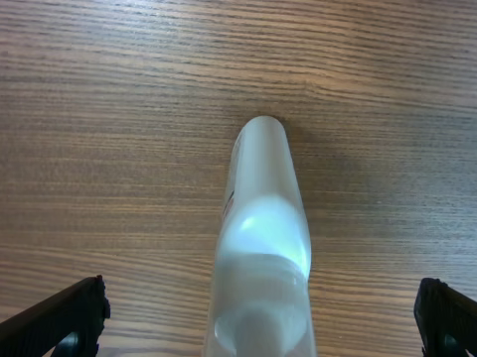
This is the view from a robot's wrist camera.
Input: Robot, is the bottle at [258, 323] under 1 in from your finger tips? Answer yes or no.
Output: yes
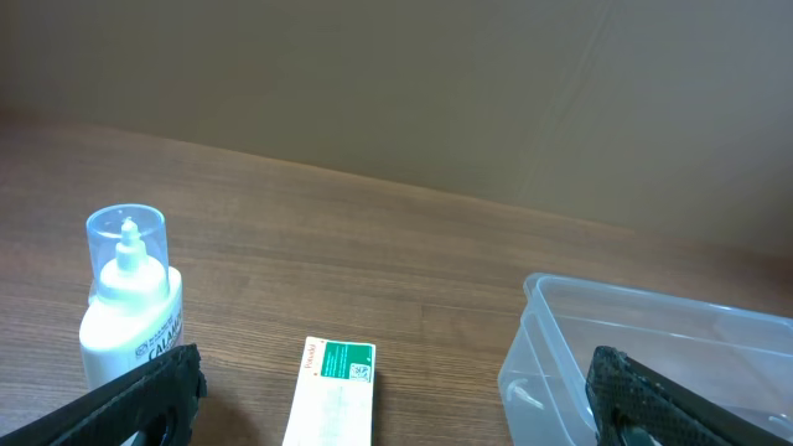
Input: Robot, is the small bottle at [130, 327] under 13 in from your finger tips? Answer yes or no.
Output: yes
